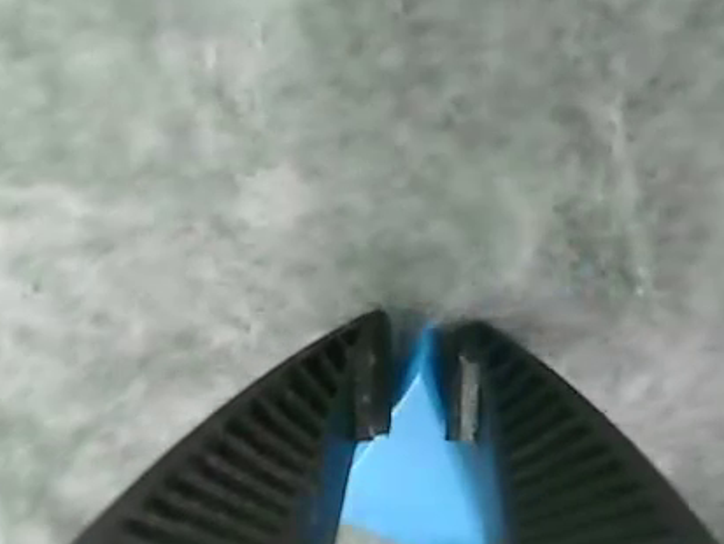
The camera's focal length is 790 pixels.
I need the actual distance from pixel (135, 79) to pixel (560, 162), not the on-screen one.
Approximately 5.9 centimetres.

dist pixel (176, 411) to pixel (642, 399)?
Straight line: 7.5 centimetres.

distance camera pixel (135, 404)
Close to 13.5 centimetres.

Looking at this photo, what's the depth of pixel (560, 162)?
I'd say 10.7 centimetres.

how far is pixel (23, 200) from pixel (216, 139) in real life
3.1 centimetres

